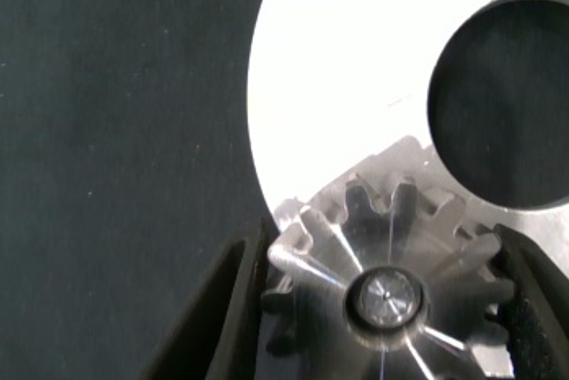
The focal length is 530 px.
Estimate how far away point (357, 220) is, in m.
0.100
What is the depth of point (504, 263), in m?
0.111
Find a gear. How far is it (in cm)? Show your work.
Location: (387, 294)
Edge pixels: (263, 297), (492, 306)
Apparent size = sqrt((492 - 263)^2 + (306 - 297)^2) = 229 px
Actual size: about 4.4 cm
Depth = focal length * actual size / apparent size = 530 * 4.4 / 229 = 10.2 cm
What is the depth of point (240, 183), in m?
0.141
